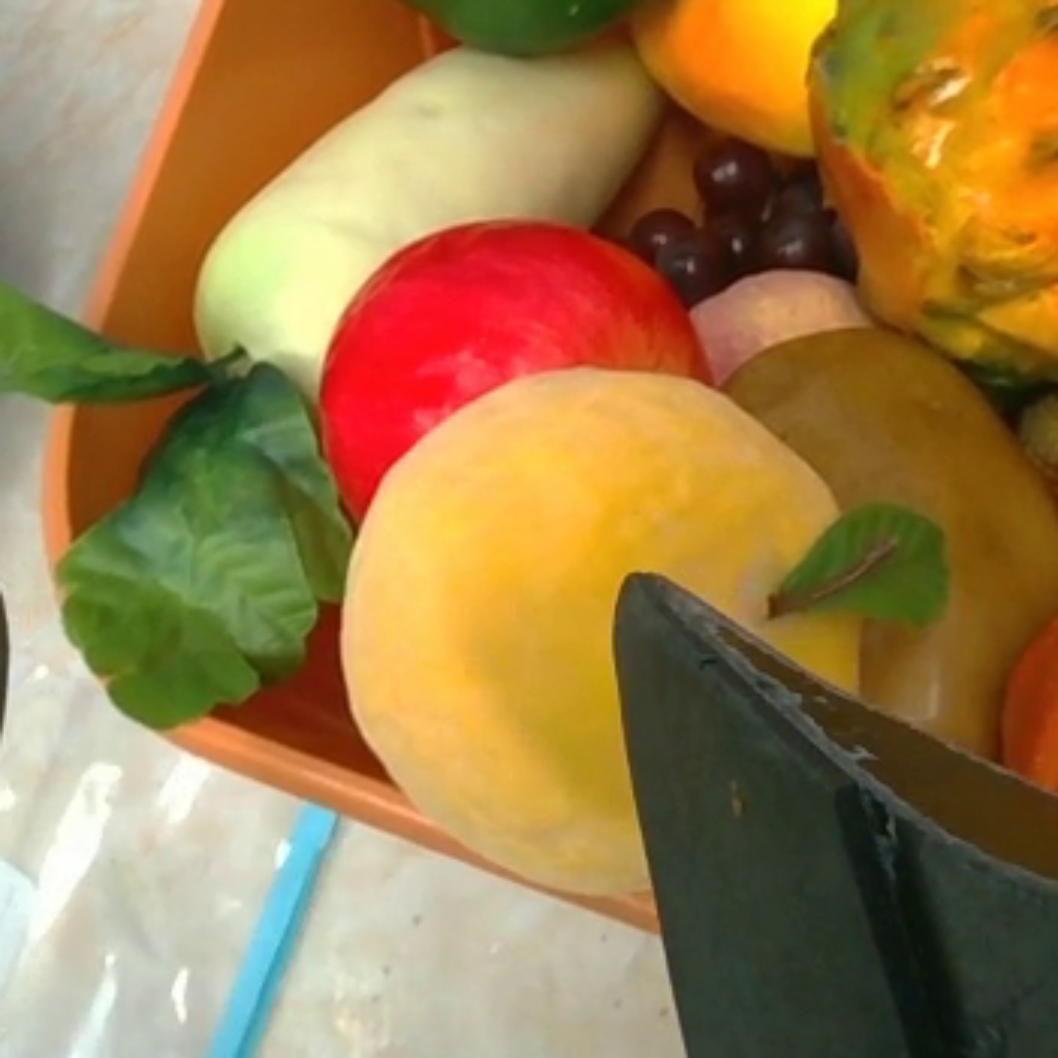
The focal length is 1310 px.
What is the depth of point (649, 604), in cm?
13.5
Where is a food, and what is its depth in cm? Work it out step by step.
Pixel: (513, 330)
Edges: (322, 405), (658, 272)
Apparent span = sqrt((658 - 322)**2 + (405 - 272)**2) = 361 px
True span ~ 7.2 cm
Distance = focal length * true span / apparent span = 1310 * 7.2 / 361 = 26.1 cm
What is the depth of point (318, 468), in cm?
28.1
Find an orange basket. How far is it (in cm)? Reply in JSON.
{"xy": [275, 13], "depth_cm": 33.8}
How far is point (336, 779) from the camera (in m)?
0.236
